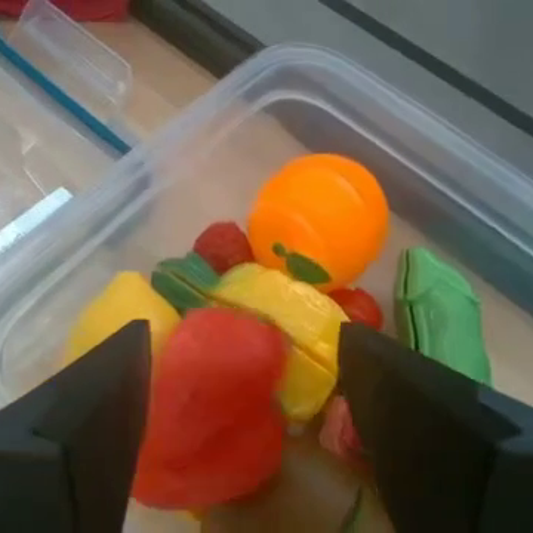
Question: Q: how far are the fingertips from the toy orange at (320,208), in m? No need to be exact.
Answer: 0.08

